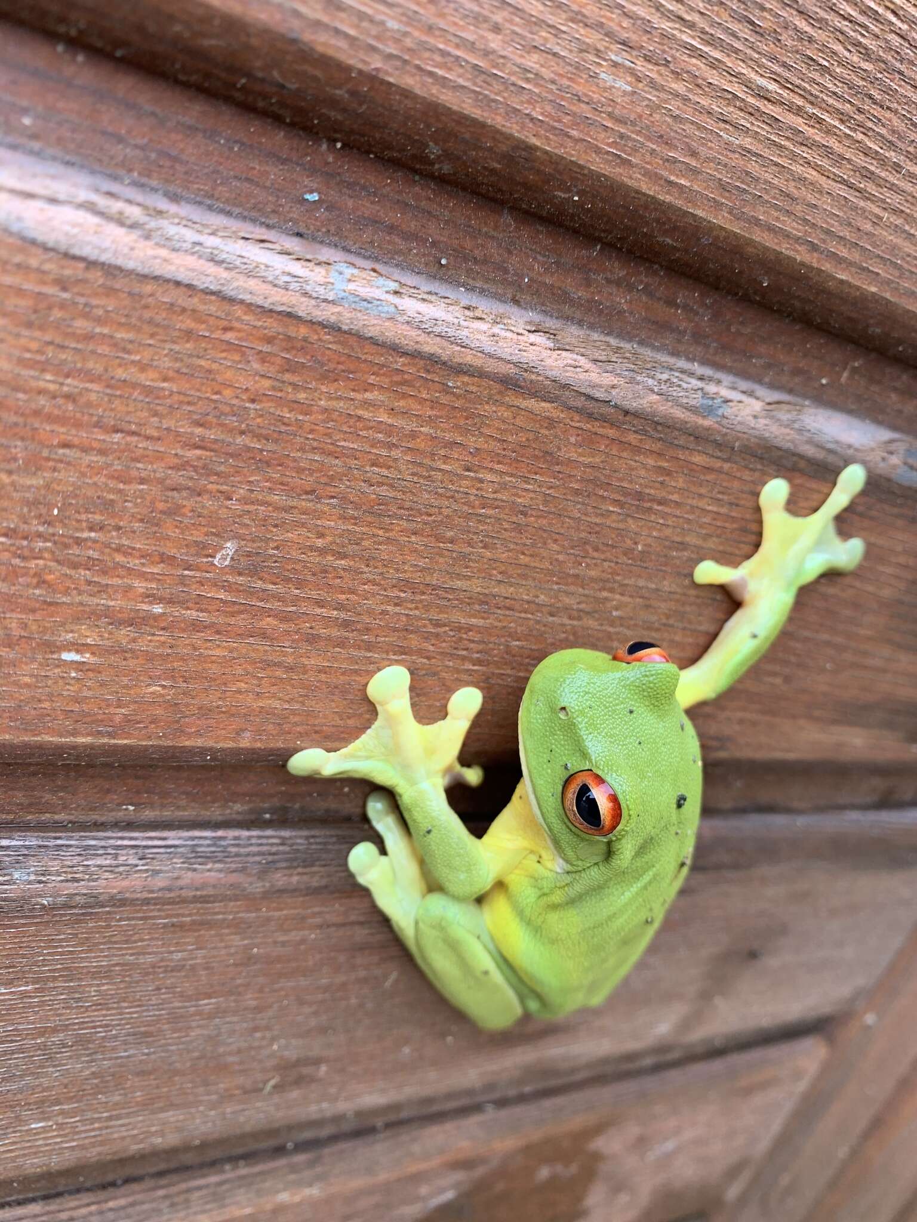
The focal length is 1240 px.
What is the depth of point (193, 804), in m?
0.121
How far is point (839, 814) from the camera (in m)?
0.174
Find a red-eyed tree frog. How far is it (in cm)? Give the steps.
Position in the image: (566, 798)
Endpoints: (415, 959), (864, 475)
Span in pixels = √((864 - 415)² + (959 - 475)²) = 660 px
Physical span ≈ 6.8 cm
Distance from the camera = focal length · physical span / span in pixels = 1240 · 6.8 / 660 = 12.8 cm
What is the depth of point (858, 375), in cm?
13.0
